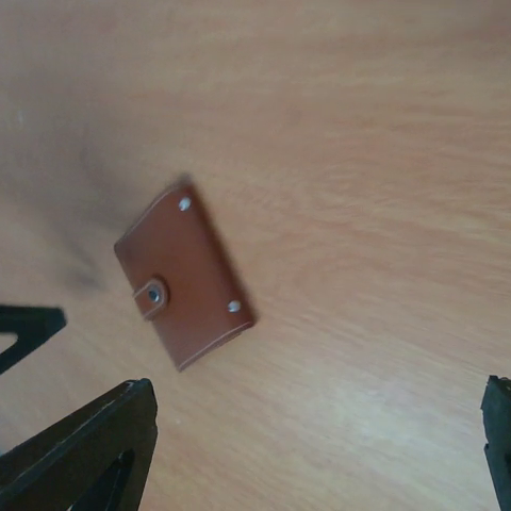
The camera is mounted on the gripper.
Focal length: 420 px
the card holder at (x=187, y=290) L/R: left
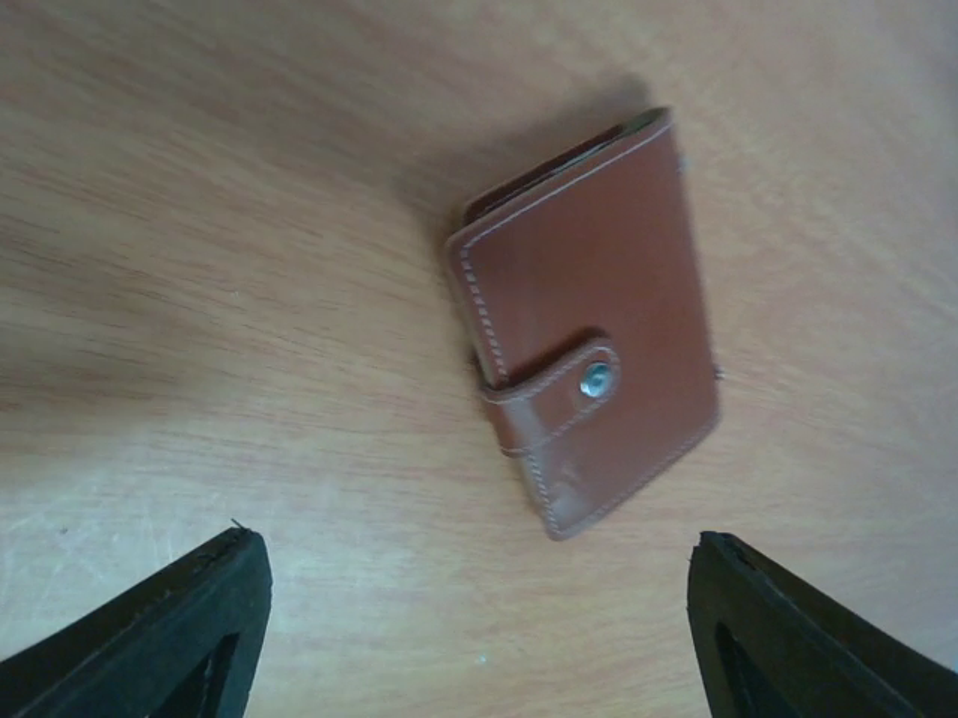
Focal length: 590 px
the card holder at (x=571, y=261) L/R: right
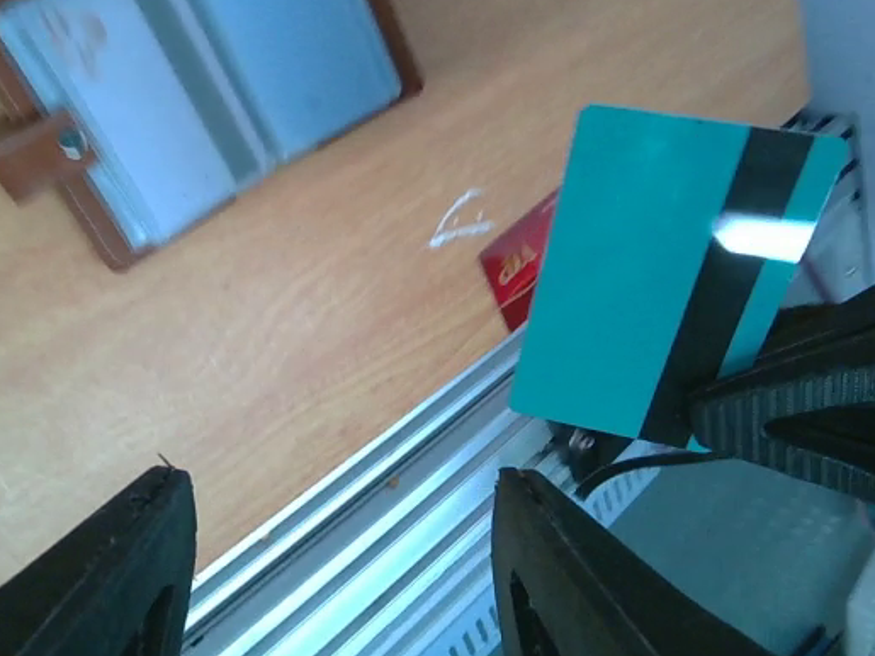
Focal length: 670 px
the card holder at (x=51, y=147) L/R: left
